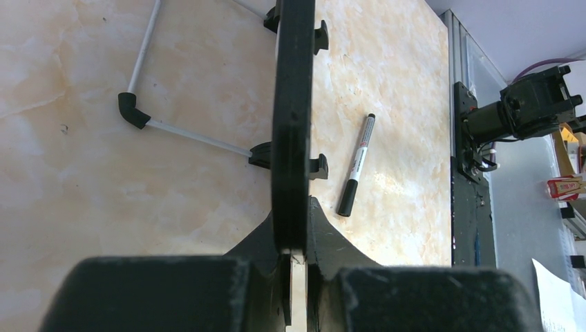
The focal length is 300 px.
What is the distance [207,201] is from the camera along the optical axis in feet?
0.726

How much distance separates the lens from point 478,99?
2.050 feet

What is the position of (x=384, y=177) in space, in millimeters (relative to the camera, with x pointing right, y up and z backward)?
(104, -14, -360)

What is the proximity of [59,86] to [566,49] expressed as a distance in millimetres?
962

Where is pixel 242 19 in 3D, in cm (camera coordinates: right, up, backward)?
(-5.4, 14.3, -28.9)

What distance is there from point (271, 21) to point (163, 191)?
20.4 cm

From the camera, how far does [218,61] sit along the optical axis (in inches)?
10.22

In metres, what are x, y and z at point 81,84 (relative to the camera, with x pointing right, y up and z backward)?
(-0.140, 0.053, -0.191)

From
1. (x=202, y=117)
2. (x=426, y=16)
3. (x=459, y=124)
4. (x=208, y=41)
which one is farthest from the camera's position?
(x=426, y=16)

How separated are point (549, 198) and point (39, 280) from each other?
98.1cm

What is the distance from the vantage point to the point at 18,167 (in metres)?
0.162

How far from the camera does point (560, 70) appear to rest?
40.5 centimetres

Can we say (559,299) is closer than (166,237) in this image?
No

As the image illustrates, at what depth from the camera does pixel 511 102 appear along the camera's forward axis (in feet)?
1.476

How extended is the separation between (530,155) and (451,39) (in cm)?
37.2

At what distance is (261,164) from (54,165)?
0.138 meters

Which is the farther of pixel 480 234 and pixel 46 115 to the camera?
pixel 480 234

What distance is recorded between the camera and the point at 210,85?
0.817 feet

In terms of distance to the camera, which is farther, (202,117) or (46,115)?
(202,117)

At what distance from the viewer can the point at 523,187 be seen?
653mm

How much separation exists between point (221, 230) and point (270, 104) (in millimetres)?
127

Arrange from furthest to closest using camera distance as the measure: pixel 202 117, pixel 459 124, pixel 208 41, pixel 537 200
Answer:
1. pixel 537 200
2. pixel 459 124
3. pixel 208 41
4. pixel 202 117

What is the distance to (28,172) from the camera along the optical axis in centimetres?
16.4
